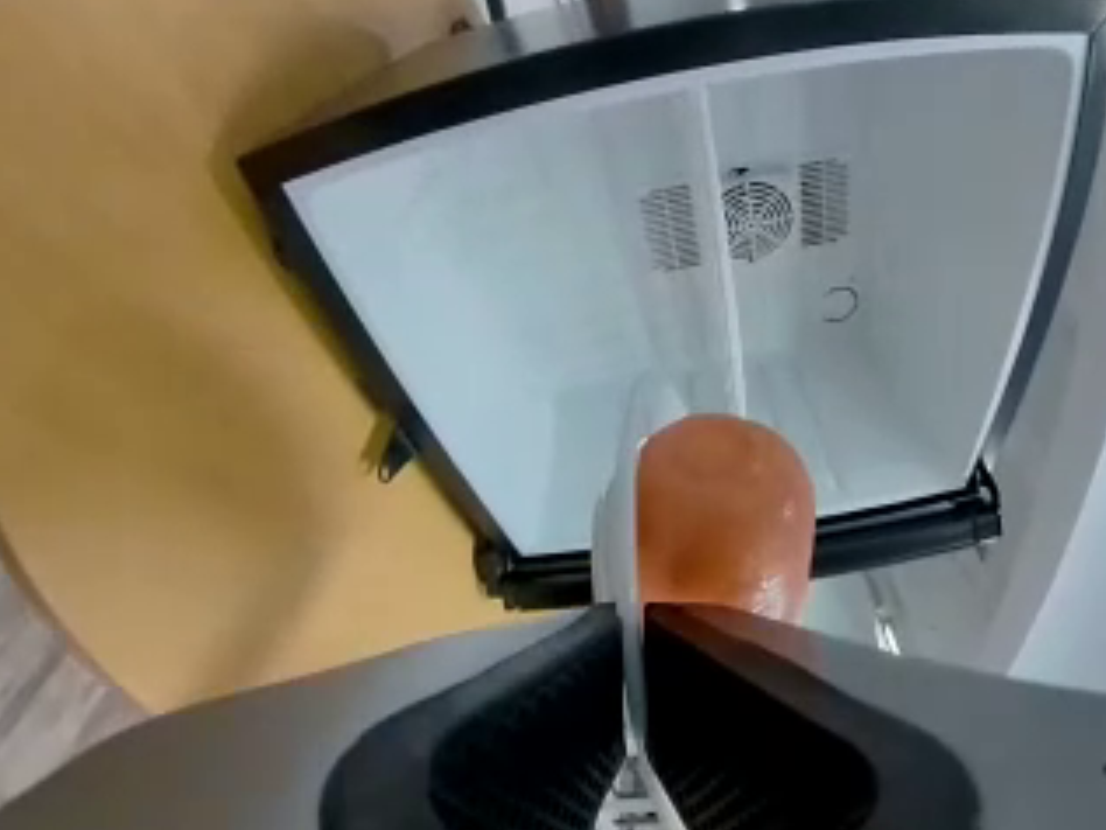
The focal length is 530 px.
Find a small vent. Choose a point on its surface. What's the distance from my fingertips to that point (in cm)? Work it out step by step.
Where the fingertips would meet: pixel (668, 592), depth ≈ 11.0 cm
Small vent: pixel (670, 211), depth ≈ 48.8 cm
Forward = object depth - fingertip depth = 48.8 - 11.0 = 37.8 cm
Right of the fingertips ≈ 2.8 cm
Down from the fingertips ≈ -18.4 cm
Total distance = √(forward² + right² + down²) = √(37.8² + 2.8² + (-18.4)²) = 42.1 cm
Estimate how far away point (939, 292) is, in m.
0.399
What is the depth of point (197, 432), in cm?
21.1
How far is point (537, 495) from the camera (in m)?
0.503
